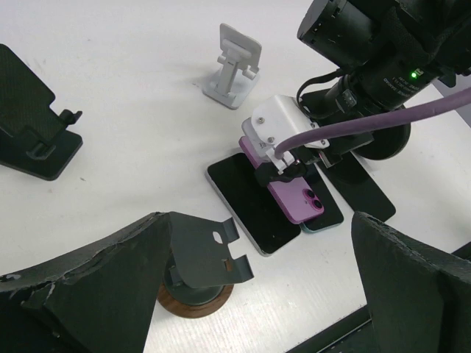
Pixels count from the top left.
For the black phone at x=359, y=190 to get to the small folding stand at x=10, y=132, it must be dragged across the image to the left.
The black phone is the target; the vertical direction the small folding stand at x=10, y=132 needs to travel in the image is down.
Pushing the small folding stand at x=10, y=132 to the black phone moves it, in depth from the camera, farther
